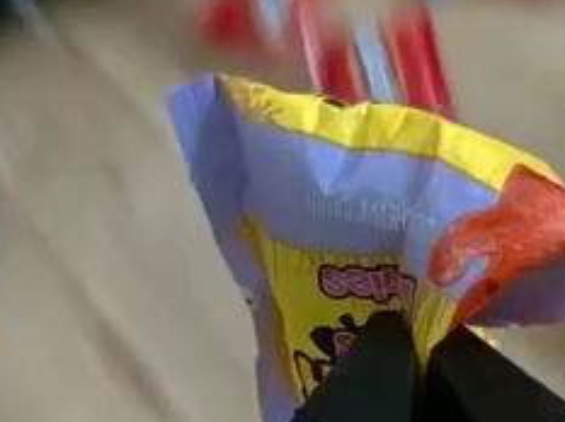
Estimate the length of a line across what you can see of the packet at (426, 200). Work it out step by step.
Real span ≈ 4.8 cm
Endpoints: (227, 261), (542, 165)
Span in the image = √((542 - 227)² + (261 - 165)²) = 329 px
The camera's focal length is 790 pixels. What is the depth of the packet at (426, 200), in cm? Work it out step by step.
Distance from the camera = focal length · real span / span in the image = 790 · 4.8 / 329 = 11.5 cm
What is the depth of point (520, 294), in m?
0.105
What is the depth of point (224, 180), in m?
0.119
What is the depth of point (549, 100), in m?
0.406
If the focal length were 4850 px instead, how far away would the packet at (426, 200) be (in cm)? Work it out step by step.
Distance from the camera = focal length · real span / span in the image = 4850 · 4.8 / 329 = 70.8 cm
